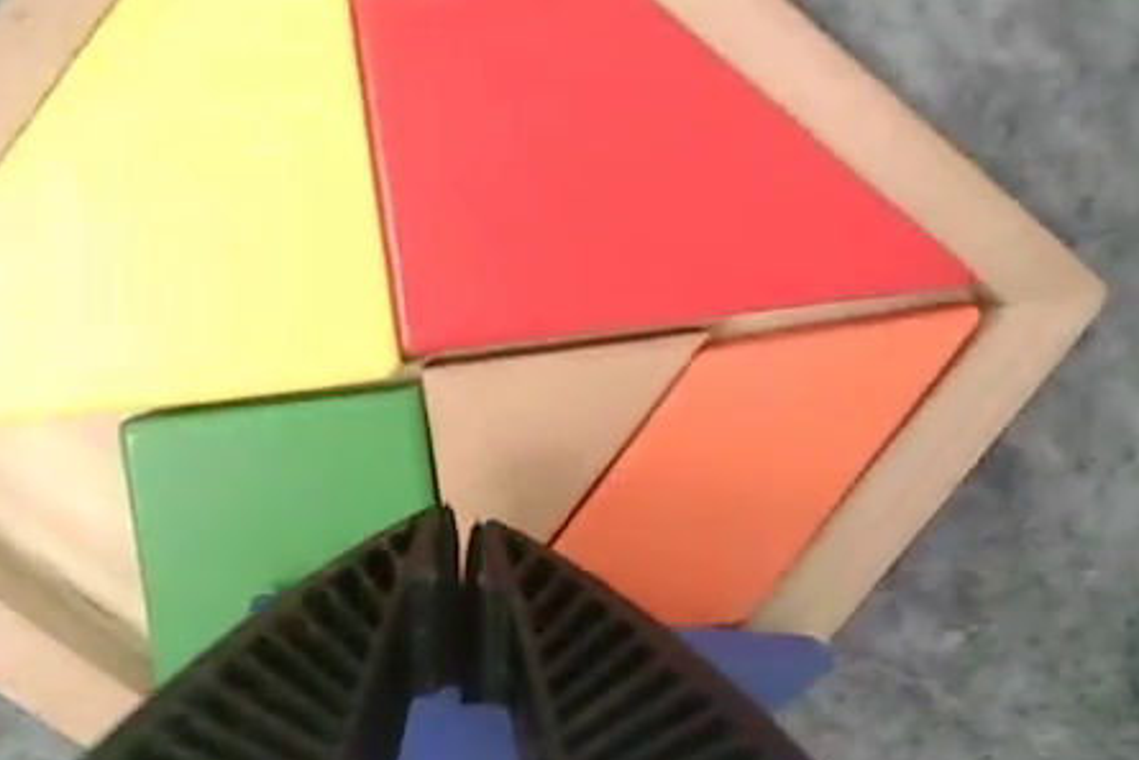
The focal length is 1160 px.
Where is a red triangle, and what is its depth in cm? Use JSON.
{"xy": [579, 134], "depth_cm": 13.4}
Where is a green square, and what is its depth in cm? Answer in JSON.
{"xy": [272, 507], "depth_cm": 13.9}
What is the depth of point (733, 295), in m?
0.138
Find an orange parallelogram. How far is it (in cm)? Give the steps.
Pixel: (771, 441)
Opposite edges: (688, 367), (845, 490)
Apparent size = sqrt((845 - 688)^2 + (490 - 367)^2) = 199 px
True size: about 2.5 cm
Distance = focal length * true size / apparent size = 1160 * 2.5 / 199 = 14.6 cm
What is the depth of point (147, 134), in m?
0.131
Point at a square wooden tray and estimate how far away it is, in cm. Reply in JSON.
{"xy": [1043, 300], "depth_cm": 14.1}
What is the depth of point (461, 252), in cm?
13.5
